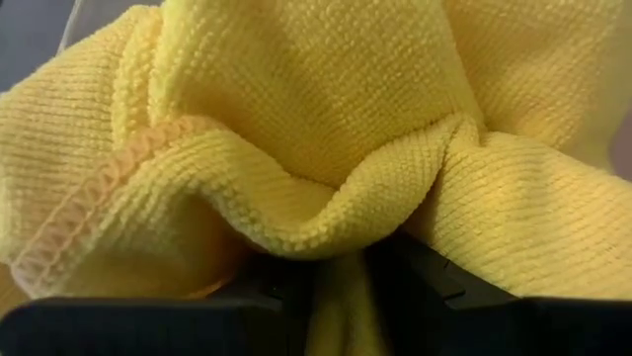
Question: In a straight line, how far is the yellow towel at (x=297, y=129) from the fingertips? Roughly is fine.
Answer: 0.05 metres.

